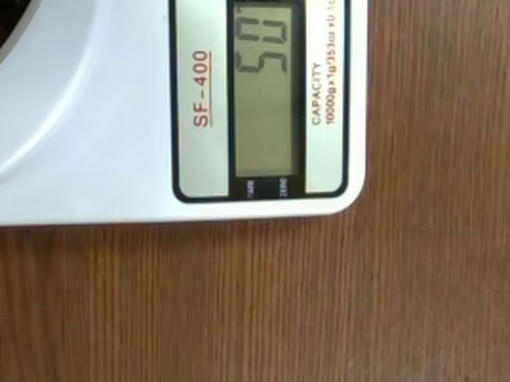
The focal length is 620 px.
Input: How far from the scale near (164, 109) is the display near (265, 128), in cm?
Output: 3.2 cm
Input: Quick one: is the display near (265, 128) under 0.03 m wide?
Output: Yes
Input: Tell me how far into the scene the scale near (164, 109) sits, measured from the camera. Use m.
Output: 0.185 m
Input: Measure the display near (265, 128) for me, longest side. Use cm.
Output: 5.2 cm
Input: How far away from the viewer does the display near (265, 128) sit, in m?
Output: 0.191 m
